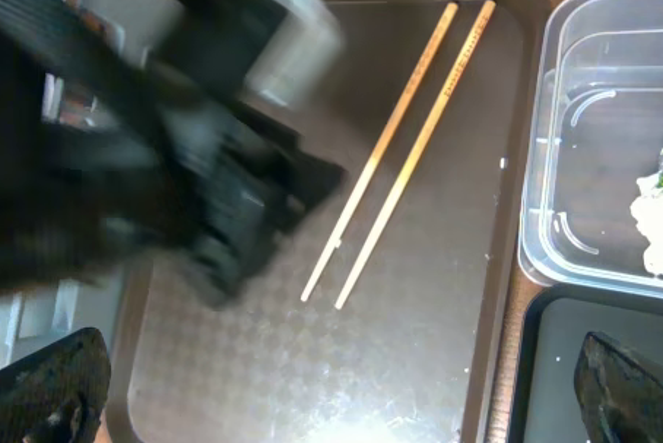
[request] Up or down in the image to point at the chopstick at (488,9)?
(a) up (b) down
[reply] (a) up
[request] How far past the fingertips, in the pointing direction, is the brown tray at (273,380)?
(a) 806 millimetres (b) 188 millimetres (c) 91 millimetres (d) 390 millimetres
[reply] (b) 188 millimetres
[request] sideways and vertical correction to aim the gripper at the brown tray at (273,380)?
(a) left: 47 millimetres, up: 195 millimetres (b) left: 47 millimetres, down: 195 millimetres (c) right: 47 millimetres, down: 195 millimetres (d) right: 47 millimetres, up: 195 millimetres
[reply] (b) left: 47 millimetres, down: 195 millimetres
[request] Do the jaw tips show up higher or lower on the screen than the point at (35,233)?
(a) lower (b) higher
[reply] (a) lower
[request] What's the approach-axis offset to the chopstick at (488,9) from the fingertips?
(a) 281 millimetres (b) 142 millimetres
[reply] (a) 281 millimetres
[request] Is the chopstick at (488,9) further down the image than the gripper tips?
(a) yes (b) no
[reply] (b) no
